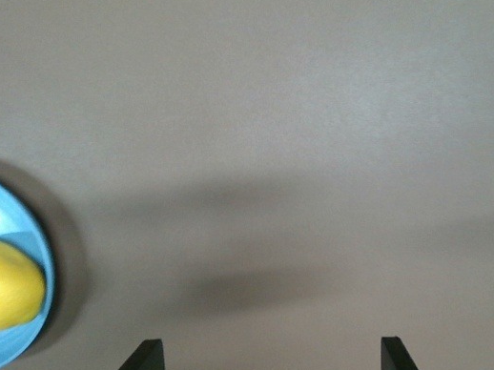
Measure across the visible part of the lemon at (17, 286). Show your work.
Actual size ≈ 6.6 cm
Endpoints: (17, 249), (17, 324)
Size in pixels = 324 - 249 = 75 px
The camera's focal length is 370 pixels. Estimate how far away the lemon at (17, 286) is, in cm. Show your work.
Depth = focal length · actual size / size in pixels = 370 · 6.6 / 75 = 32.6 cm
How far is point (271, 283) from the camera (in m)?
0.351
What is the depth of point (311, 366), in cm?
36.7
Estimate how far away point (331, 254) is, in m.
0.347
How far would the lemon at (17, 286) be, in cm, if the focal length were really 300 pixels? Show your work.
Depth = focal length · actual size / size in pixels = 300 · 6.6 / 75 = 26.4 cm
